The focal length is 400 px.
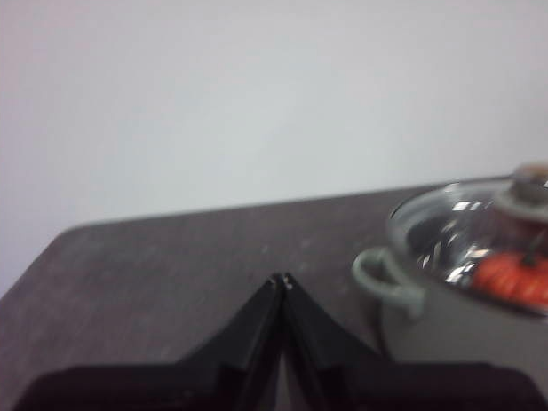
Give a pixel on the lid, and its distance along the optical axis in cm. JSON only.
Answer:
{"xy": [475, 227], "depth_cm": 41.7}

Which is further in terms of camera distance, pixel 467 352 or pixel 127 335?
pixel 127 335

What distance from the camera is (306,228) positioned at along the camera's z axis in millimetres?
703

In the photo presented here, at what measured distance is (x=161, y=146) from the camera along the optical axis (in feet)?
2.498

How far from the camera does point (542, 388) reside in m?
0.247

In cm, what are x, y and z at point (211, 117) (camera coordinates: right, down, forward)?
(-11.6, -16.4, 75.3)

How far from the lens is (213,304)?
516 mm

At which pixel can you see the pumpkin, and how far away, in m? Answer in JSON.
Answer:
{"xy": [523, 277], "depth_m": 0.331}

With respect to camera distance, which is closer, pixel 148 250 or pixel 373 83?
pixel 148 250

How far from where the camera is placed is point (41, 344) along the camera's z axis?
467mm

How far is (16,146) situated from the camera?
2.390 ft

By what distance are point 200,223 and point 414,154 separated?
0.459 metres

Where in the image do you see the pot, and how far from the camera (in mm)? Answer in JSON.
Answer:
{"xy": [460, 338], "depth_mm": 276}

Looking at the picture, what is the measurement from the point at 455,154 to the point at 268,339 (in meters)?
0.850

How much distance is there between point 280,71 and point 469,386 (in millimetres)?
735

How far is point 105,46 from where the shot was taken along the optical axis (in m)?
0.687

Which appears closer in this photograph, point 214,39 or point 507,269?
point 507,269

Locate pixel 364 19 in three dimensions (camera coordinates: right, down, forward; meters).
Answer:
(0.161, -0.333, 0.719)

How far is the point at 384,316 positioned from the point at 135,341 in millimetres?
278

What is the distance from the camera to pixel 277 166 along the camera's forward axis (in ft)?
2.642
